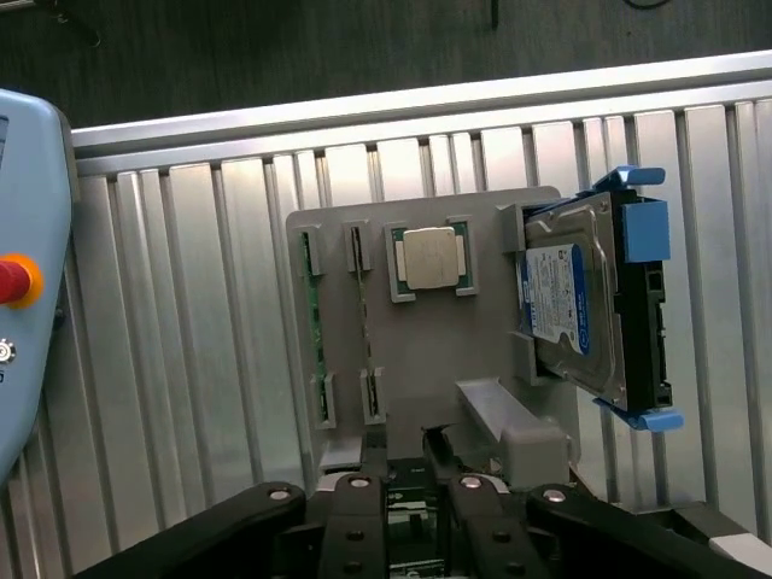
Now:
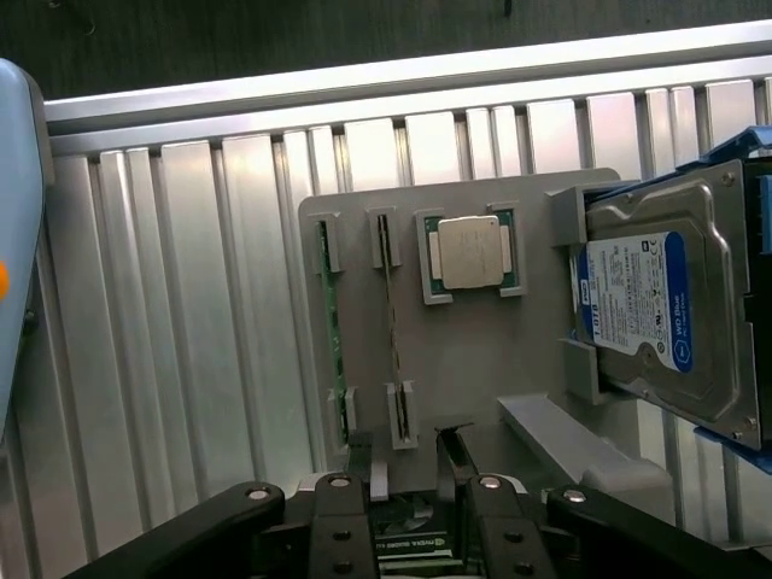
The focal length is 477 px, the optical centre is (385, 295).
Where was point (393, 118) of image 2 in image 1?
[367, 144]
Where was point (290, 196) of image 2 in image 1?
[278, 210]
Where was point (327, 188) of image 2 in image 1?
[310, 203]
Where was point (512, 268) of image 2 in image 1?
[466, 271]
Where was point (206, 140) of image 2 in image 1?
[207, 162]
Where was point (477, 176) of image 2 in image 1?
[438, 193]
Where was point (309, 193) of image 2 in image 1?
[295, 208]
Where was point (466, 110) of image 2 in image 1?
[429, 136]
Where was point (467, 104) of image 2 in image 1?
[430, 131]
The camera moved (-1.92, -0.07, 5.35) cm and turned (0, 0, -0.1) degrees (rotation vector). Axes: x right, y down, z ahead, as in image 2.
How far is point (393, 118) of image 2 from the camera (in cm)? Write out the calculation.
Same point in image 1: (367, 144)
Lens distortion: small
Without the rotation = (367, 144) rotated by (0, 0, 0.1) degrees = (367, 144)
Disparity in x = 367 − 393 = -26 px
Pixels from centre = 367 − 385 = -18 px
Depth = (focal length × move right − pixels from centre × move ahead) / disparity = (477 × (-1.92) − (-18) × 5.35) / (-26) = (-915.84 − (-96.3)) / (-26) = -819.54 / (-26) = 31.5 cm
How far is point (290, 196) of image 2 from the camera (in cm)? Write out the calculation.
Same point in image 1: (278, 210)
Lens distortion: small
Without the rotation = (278, 210) rotated by (0, 0, 0.1) degrees = (278, 210)
Disparity in y = 210 − 196 = 14 px
Pixels from centre = 210 − 295 = -85 px
Depth = (focal length × move down − pixels from centre × move ahead) / disparity = (477 × (-0.07) − (-85) × 5.35) / 14 = (-33.39 − (-454.75)) / 14 = 421.36 / 14 = 30.1 cm
